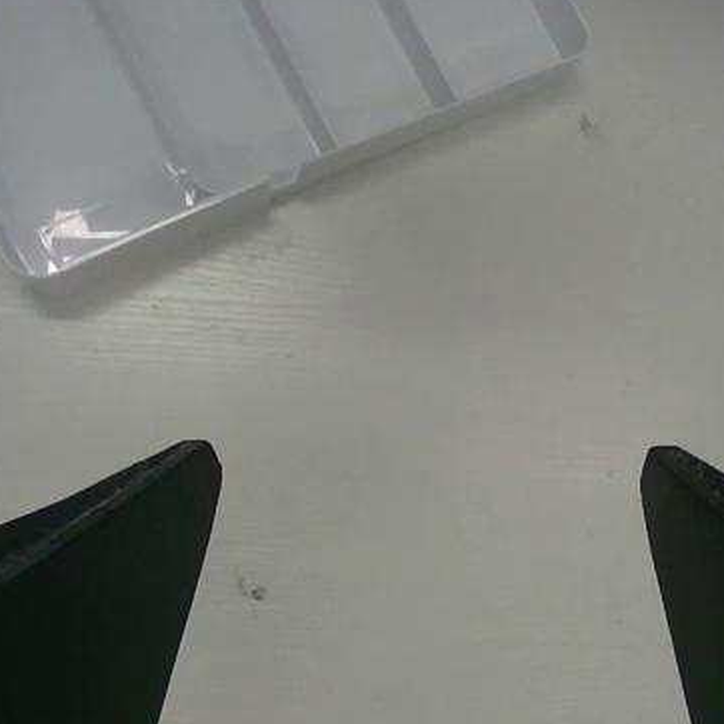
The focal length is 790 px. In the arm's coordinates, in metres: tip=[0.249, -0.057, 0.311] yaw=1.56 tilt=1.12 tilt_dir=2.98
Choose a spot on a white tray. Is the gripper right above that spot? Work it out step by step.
White tray: at (135, 57)
Spot straight below the gripper: (291, 510)
Gap right in the picture ≈ -0.101 m
Gap up in the picture ≈ 0.250 m
Picture right, in the arm's axes = (cos(yaw), sin(yaw)) = (cos(1.56), sin(1.56)) = (0.011, 1.000)
Picture up, in the arm's axes = (-sin(yaw), cos(yaw)) = (-1.000, 0.011)
Move = gap right * picture right + gap up * picture up = -0.101 * (0.011, 1.000) + 0.250 * (-1.000, 0.011) = (-0.251, -0.098) m
Goal = tip + move = (0.249, -0.057) + (-0.251, -0.098) = (-0.002, -0.155) m
Length of the move = sqrt((-0.251)^2 + (-0.098)^2) = 0.269 m
Lined up (within 0.02 m)? 0.269 >= 0.02, so no
